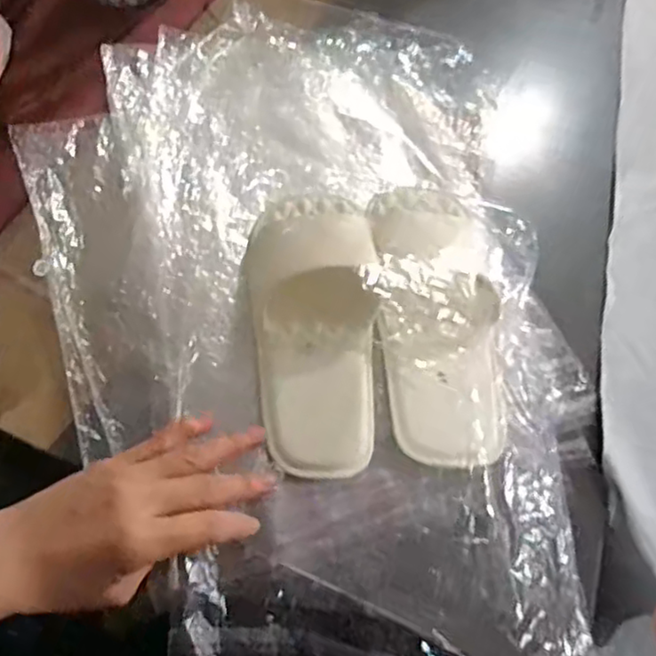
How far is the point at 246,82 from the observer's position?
60.1cm

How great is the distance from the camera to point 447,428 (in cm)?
49.3

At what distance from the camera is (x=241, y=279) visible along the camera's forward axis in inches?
20.48

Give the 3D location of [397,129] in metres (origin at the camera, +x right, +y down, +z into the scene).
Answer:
(0.059, -0.189, 0.617)

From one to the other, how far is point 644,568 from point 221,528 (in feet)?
0.966

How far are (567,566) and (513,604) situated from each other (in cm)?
5.6

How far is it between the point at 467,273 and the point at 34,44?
46.0cm

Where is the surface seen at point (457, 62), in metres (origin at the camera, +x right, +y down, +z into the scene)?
(0.120, -0.262, 0.648)

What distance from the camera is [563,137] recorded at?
2.210 feet

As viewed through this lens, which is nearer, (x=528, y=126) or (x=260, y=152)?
(x=260, y=152)

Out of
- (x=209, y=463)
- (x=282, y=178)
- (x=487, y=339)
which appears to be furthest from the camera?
(x=282, y=178)

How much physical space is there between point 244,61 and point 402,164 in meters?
0.181

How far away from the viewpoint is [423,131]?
62.2 centimetres

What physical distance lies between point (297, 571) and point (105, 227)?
0.291m

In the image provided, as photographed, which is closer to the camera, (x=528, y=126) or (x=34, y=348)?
(x=34, y=348)

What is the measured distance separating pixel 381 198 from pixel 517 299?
138 mm

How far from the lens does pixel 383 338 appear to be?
51.1 cm

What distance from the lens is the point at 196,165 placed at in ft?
1.800

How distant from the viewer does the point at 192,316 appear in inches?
19.37

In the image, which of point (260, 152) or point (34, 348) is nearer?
point (34, 348)

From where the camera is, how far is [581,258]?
2.019ft

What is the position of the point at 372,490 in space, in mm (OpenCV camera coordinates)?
(25, 109, 481)

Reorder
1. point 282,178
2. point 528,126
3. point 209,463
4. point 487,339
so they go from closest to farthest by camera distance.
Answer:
point 209,463, point 487,339, point 282,178, point 528,126
